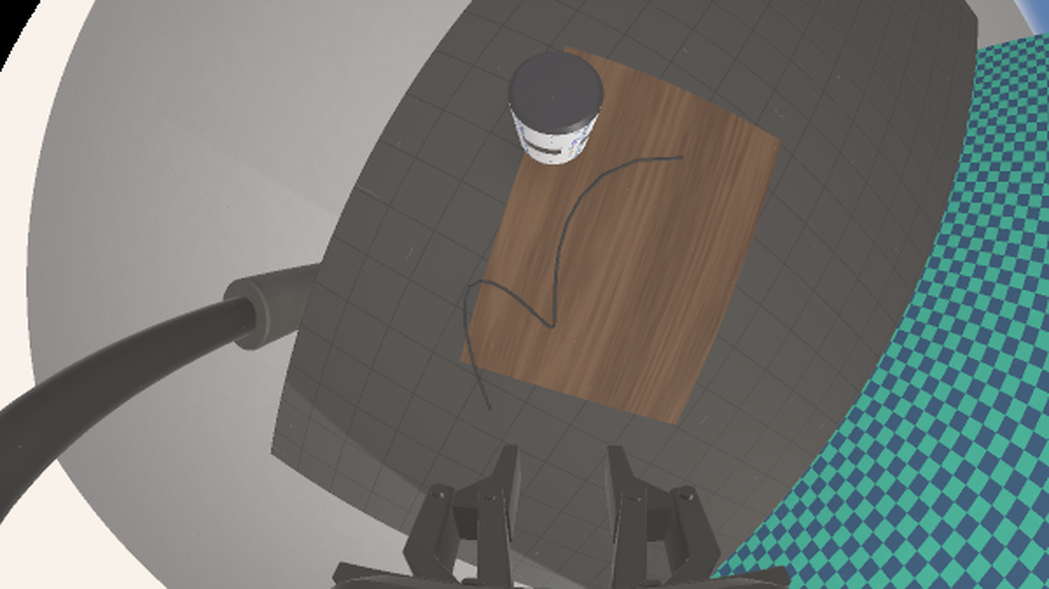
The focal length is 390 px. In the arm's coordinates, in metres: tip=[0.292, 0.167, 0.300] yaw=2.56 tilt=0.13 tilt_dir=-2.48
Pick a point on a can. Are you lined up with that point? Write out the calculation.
Can: pixel (555, 105)
Going straight down, the gripper lands at: (552, 309)
Gap right in the picture ≈ -0.001 m
Gap up in the picture ≈ 0.164 m
Picture right, in the arm's axes = (cos(yaw), sin(yaw)) = (cos(2.56), sin(2.56)) = (-0.836, 0.549)
Picture up, in the arm's axes = (-sin(yaw), cos(yaw)) = (-0.549, -0.836)
Move = gap right * picture right + gap up * picture up = -0.001 * (-0.836, 0.549) + 0.164 * (-0.549, -0.836) = (-0.089, -0.138) m
New position = tip + move = (0.292, 0.167) + (-0.089, -0.138) = (0.203, 0.029) m
Length of the move = sqrt((-0.089)^2 + (-0.138)^2) = 0.164 m
Lined up (within 0.02 m)? 0.164 >= 0.02, so no
